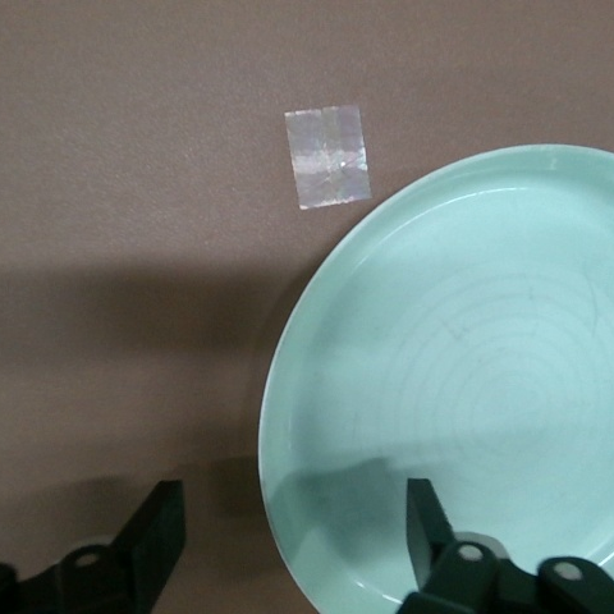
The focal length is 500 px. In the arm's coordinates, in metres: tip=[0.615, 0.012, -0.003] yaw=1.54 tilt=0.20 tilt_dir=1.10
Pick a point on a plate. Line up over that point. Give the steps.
Plate: pixel (509, 339)
Going straight down, the gripper lands at: (293, 499)
Offset right in the image: about 0.077 m
Offset up in the image: about 0.049 m
Image right, in the arm's axes = (cos(yaw), sin(yaw)) = (cos(1.54), sin(1.54)) = (0.031, 1.000)
Image up, in the arm's axes = (-sin(yaw), cos(yaw)) = (-1.000, 0.031)
Move = offset right * image right + offset up * image up = 0.077 * (0.031, 1.000) + 0.049 * (-1.000, 0.031) = (-0.047, 0.079) m
Goal = tip + move = (0.615, 0.012) + (-0.047, 0.079) = (0.568, 0.091) m
Distance to move = sqrt((-0.047)^2 + 0.079^2) = 0.092 m
Lined up before the move (within 0.02 m)? 0.092 >= 0.02, so no
